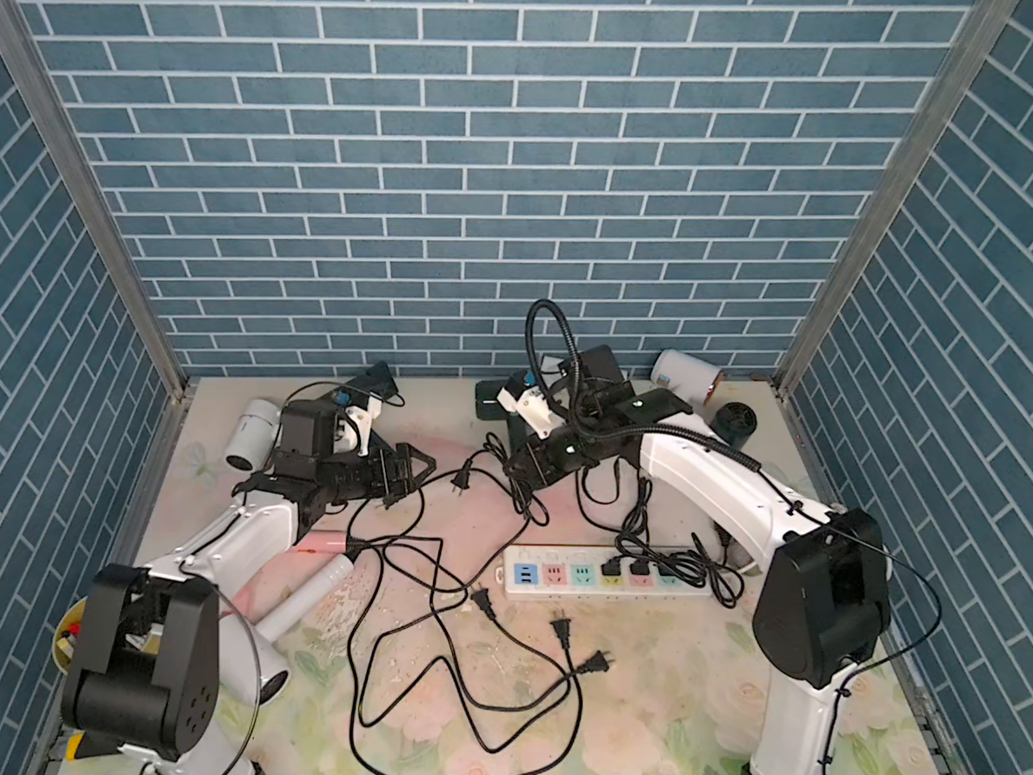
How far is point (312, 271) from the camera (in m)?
1.085
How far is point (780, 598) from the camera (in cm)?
51.2
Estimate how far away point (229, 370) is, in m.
1.271
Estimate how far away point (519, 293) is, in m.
1.114
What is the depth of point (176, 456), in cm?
112.1
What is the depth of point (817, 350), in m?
1.182
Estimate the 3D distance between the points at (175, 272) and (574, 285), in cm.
67.8
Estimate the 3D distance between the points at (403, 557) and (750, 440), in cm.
59.5
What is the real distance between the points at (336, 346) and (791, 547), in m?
0.902
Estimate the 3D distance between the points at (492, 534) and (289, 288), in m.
0.548
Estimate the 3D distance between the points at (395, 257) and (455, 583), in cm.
53.4
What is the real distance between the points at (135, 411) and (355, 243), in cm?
49.5
